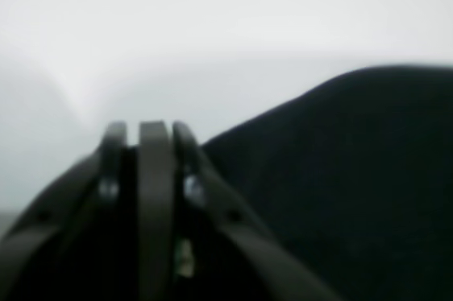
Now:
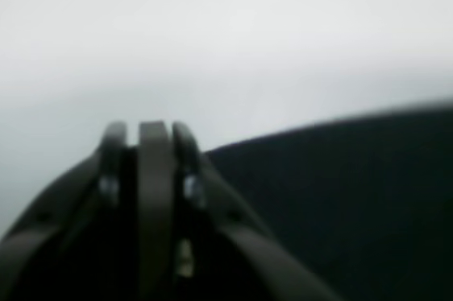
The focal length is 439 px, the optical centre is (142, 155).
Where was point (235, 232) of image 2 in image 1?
on the gripper
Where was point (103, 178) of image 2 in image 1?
on the gripper
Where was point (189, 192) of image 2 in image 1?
on the gripper
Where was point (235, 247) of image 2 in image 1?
on the gripper
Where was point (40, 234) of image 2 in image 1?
on the gripper
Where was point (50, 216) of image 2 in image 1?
on the gripper
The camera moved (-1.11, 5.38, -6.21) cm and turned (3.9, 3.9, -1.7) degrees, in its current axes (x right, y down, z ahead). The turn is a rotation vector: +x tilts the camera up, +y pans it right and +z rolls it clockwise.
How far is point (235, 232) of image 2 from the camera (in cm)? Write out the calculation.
In image 1: it moves with the camera, so can't triangulate
Depth ≈ 8.1 cm
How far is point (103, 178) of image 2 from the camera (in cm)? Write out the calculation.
In image 1: it moves with the camera, so can't triangulate
Depth ≈ 9.7 cm
